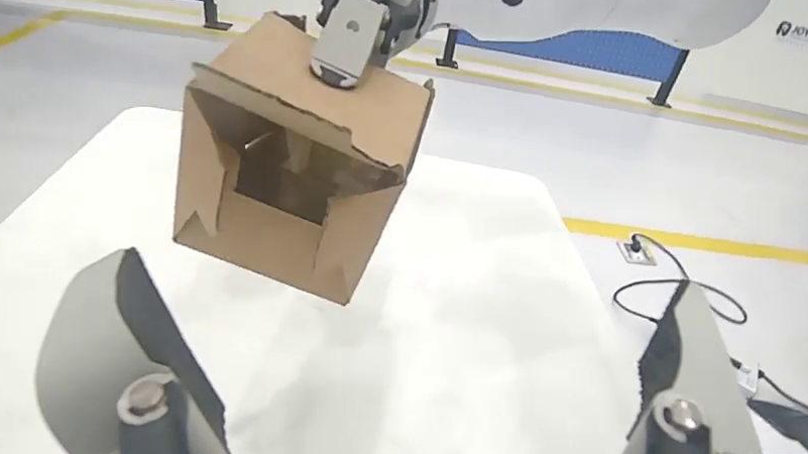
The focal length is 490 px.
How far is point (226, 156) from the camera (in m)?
0.174
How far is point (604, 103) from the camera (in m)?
3.025
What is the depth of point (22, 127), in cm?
166.1
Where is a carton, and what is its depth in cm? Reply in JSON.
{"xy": [291, 171], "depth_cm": 20.0}
